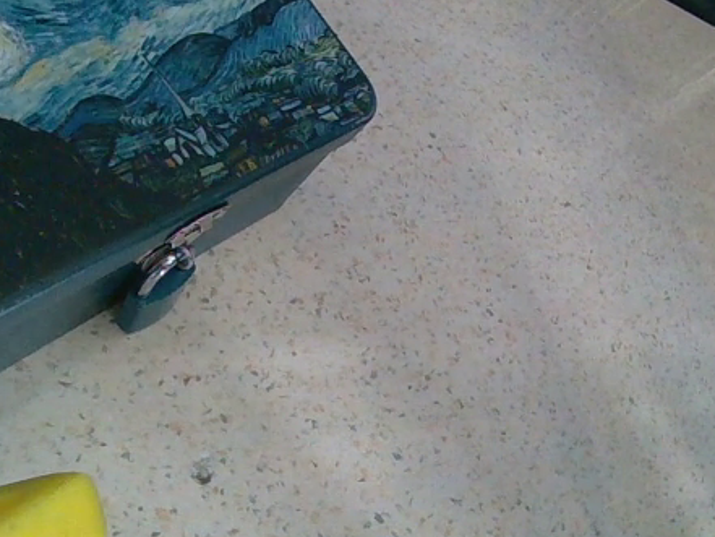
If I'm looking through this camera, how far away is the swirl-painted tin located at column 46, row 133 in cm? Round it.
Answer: Its depth is about 16 centimeters.
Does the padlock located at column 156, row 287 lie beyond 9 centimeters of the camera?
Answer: Yes
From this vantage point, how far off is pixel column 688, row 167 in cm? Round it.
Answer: 52 centimeters, roughly.
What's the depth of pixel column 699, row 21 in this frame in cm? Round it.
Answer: 69 centimeters or so.
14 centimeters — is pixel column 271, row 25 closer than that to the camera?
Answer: No
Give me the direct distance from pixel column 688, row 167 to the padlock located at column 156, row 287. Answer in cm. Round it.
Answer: That's roughly 48 centimeters.
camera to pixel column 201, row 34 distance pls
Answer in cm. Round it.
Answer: It's about 20 centimeters away.
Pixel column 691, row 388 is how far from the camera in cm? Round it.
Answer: Roughly 40 centimeters from the viewpoint.
